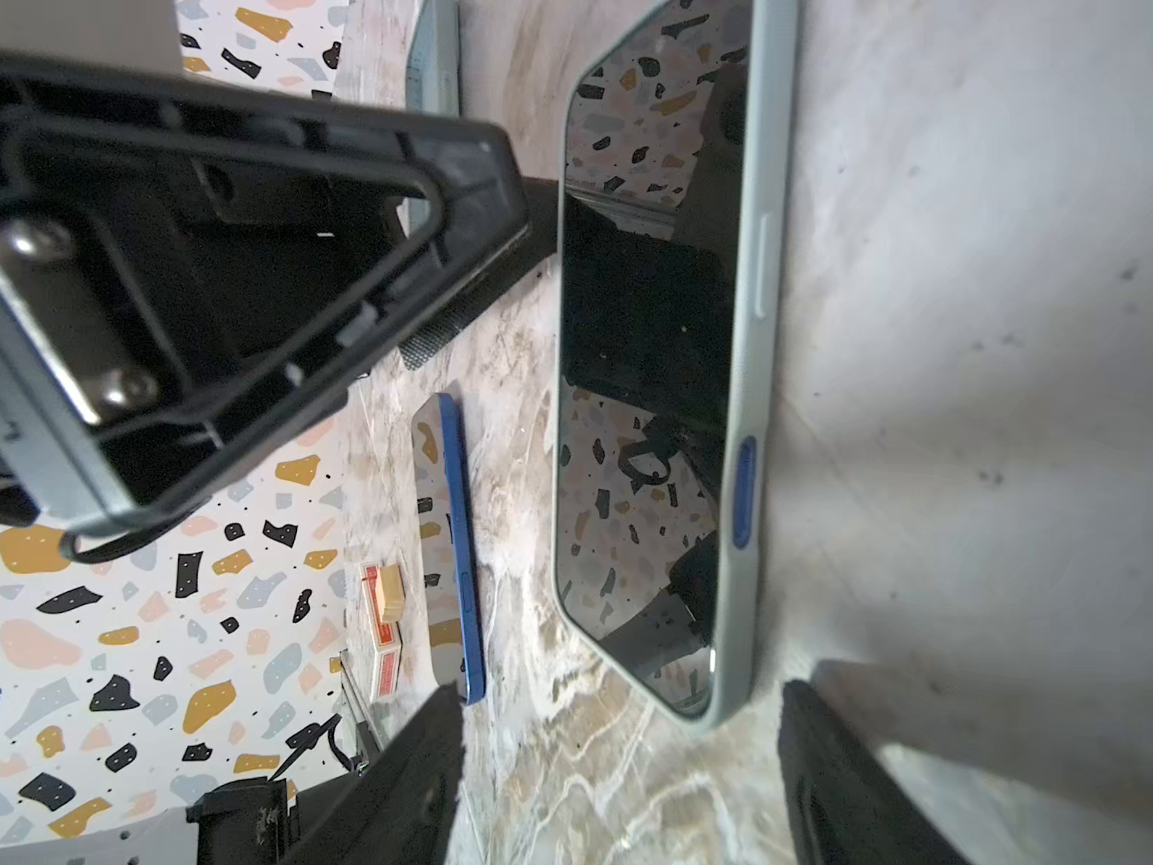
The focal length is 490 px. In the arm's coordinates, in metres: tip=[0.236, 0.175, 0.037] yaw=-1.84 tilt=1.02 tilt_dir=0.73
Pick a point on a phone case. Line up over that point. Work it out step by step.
Phone case: at (437, 432)
Going straight down, the gripper lands at: (689, 684)
Offset right in the picture ≈ -0.186 m
Offset up in the picture ≈ 0.051 m
Picture right, in the arm's axes = (cos(yaw), sin(yaw)) = (cos(-1.84), sin(-1.84)) = (-0.266, -0.964)
Picture up, in the arm's axes = (-sin(yaw), cos(yaw)) = (0.964, -0.266)
Move = offset right × picture right + offset up × picture up = -0.186 × (-0.266, -0.964) + 0.051 × (0.964, -0.266) = (0.099, 0.166) m
Target = tip + move = (0.236, 0.175) + (0.099, 0.166) = (0.335, 0.341) m
Distance to move = √(0.099² + 0.166²) = 0.193 m
Already lined up (within 0.02 m)? 0.193 ≥ 0.02, so no
